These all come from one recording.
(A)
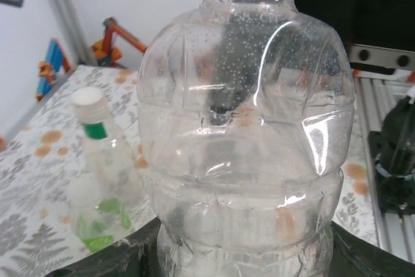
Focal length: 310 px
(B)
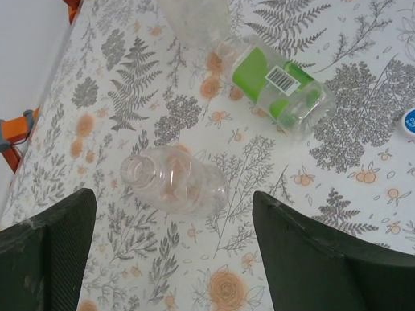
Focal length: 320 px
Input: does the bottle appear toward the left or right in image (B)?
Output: right
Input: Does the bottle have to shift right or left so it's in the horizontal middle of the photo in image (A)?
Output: right
